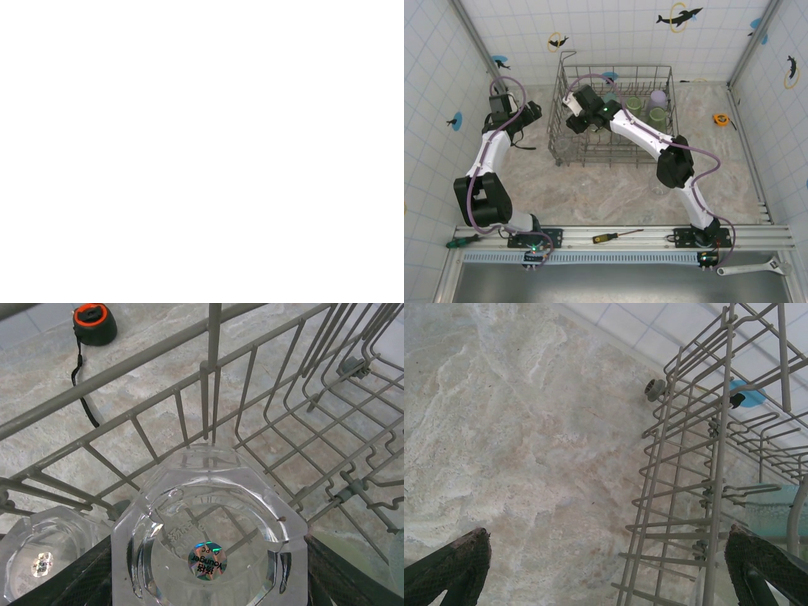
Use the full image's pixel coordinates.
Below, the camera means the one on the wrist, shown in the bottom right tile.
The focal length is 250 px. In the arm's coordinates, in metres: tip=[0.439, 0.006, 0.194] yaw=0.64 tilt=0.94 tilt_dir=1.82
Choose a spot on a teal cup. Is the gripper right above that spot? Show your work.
Teal cup: at (777, 511)
Going straight down, the gripper lands at: (524, 546)
Gap right in the picture: about 0.296 m
Gap up in the picture: about 0.040 m
Picture right, in the arm's axes = (cos(yaw), sin(yaw)) = (cos(0.64), sin(0.64)) = (0.802, 0.597)
Picture up, in the arm's axes = (-sin(yaw), cos(yaw)) = (-0.597, 0.802)
Move = gap right * picture right + gap up * picture up = 0.296 * (0.802, 0.597) + 0.040 * (-0.597, 0.802) = (0.214, 0.209) m
Goal = tip + move = (0.439, 0.006) + (0.214, 0.209) = (0.653, 0.215) m
Length of the move = sqrt(0.214^2 + 0.209^2) = 0.299 m
Lined up (within 0.02 m)? 0.299 >= 0.02, so no
